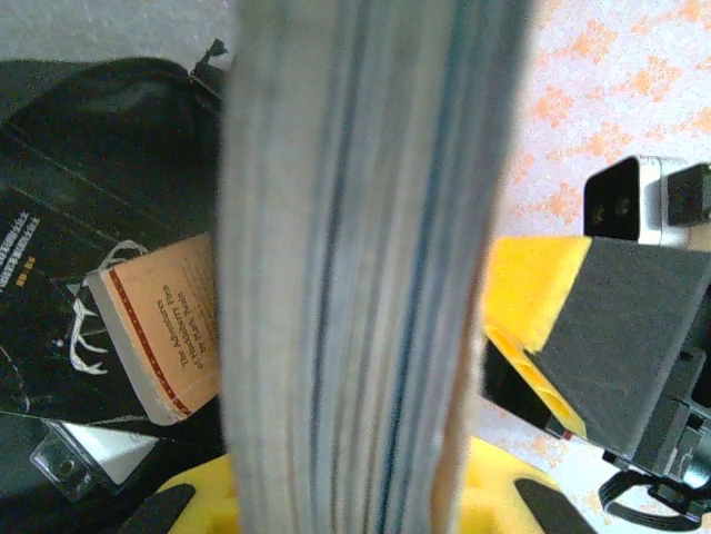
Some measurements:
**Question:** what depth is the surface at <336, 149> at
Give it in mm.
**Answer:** Approximately 58 mm.

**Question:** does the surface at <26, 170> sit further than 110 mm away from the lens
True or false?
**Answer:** true

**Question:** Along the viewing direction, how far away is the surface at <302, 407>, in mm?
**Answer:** About 63 mm from the camera.

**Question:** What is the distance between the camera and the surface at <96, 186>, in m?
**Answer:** I'd estimate 0.276 m.

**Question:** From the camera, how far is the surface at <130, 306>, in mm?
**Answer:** About 264 mm.

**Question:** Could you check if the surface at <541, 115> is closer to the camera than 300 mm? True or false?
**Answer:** false

